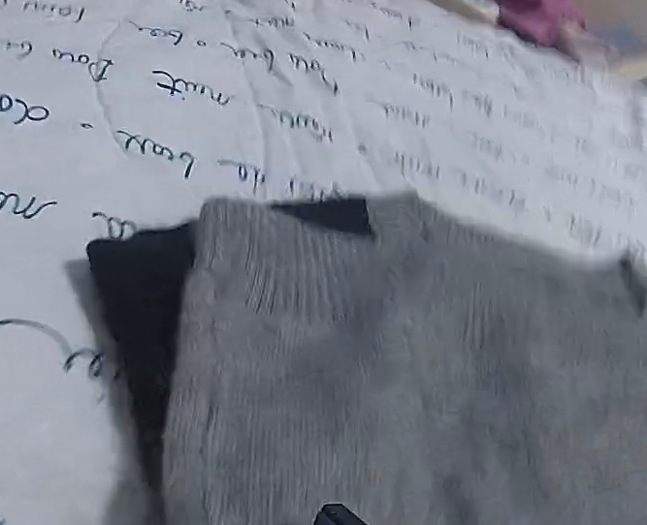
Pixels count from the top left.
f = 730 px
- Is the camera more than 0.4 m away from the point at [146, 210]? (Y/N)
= N
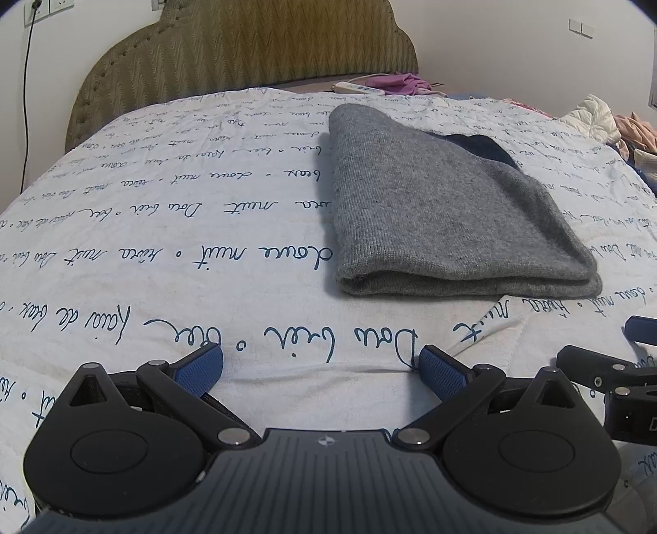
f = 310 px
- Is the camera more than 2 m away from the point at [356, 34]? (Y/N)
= N
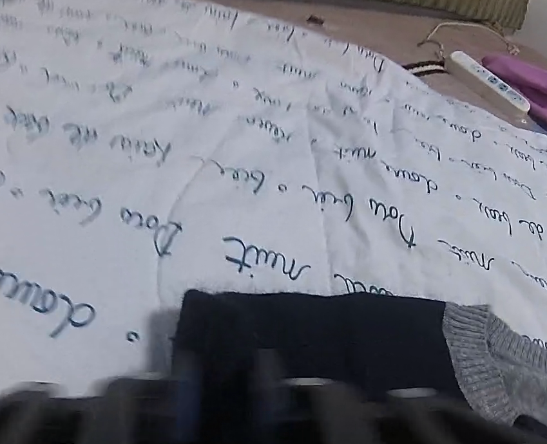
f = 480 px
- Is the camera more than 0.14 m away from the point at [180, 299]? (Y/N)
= Y
